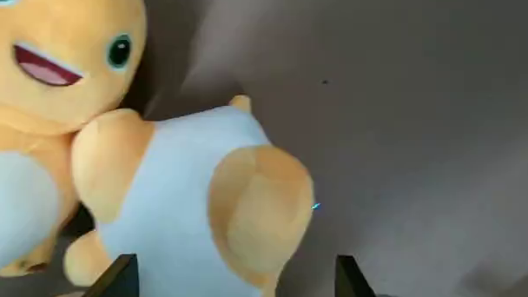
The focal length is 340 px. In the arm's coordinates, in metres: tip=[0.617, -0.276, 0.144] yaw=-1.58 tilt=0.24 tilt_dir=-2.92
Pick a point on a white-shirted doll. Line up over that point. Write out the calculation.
White-shirted doll: pixel (195, 218)
Where the gripper would land: (239, 244)
Error right in the image ≈ -0.024 m
Error up in the image ≈ 0.003 m
Image right, in the arm's axes = (cos(yaw), sin(yaw)) = (cos(-1.58), sin(-1.58)) = (-0.009, -1.000)
Image up, in the arm's axes = (-sin(yaw), cos(yaw)) = (1.000, -0.009)
Move = error right × image right + error up × image up = -0.024 × (-0.009, -1.000) + 0.003 × (1.000, -0.009) = (0.003, 0.024) m
Target = tip + move = (0.617, -0.276) + (0.003, 0.024) = (0.620, -0.252) m
Distance to move = √(0.003² + 0.024²) = 0.024 m
Lined up before moving (within 0.02 m)? 0.024 ≥ 0.02, so no
